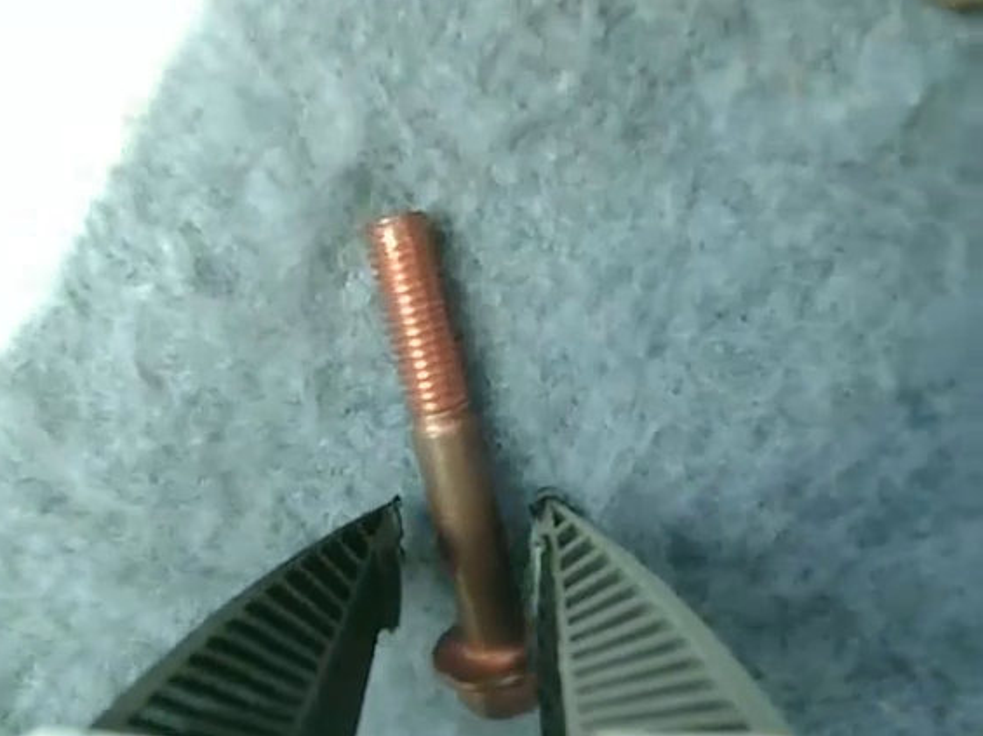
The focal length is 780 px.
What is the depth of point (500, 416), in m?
0.117
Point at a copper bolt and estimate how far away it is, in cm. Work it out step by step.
Pixel: (444, 439)
Opposite edges: (407, 213), (491, 716)
Apparent size = sqrt((491 - 407)**2 + (716 - 213)**2) = 510 px
Real size ~ 7.5 cm
Distance from the camera = focal length * real size / apparent size = 780 * 7.5 / 510 = 11.5 cm
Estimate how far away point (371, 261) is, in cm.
11.1
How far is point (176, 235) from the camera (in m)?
0.113
